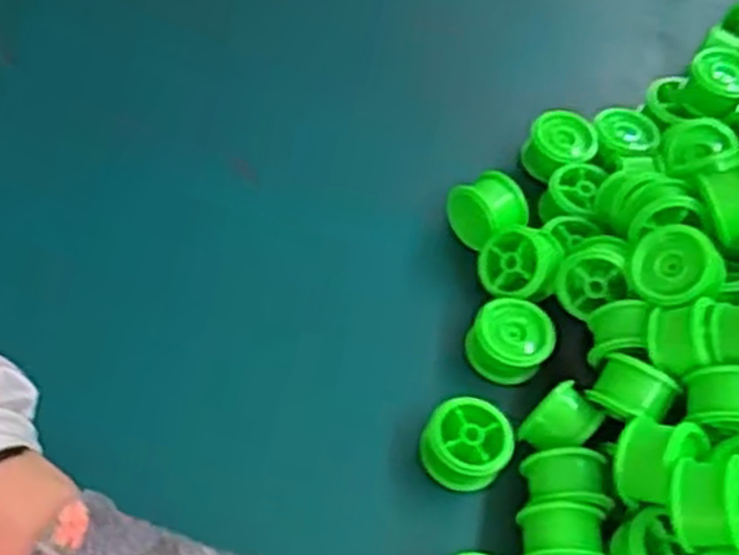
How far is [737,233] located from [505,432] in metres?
0.138

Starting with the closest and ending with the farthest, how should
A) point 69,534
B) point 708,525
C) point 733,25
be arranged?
point 69,534 → point 708,525 → point 733,25

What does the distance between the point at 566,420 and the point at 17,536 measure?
0.719 ft

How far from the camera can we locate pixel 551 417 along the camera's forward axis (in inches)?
15.25

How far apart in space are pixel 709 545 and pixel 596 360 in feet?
0.318

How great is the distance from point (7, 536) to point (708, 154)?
36.3 cm

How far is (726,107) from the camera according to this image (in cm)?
49.3

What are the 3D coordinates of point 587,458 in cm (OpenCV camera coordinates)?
(8.7, 7.2, 37.5)

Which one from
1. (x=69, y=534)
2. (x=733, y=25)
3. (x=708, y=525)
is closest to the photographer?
(x=69, y=534)

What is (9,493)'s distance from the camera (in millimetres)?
290

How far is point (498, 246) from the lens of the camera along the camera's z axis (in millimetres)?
433

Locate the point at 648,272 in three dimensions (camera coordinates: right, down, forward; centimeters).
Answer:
(11.7, -0.2, 40.0)

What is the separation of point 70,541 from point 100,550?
0.41 inches

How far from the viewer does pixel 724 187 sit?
0.415 m

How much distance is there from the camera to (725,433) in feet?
1.179

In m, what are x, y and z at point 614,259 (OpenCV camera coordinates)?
(0.105, -0.007, 0.406)

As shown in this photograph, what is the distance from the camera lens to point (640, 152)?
1.576ft

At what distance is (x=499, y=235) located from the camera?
0.435 metres

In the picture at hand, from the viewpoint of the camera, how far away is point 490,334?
1.356 feet

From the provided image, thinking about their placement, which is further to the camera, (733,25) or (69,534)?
(733,25)

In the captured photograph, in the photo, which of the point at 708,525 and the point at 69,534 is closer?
the point at 69,534
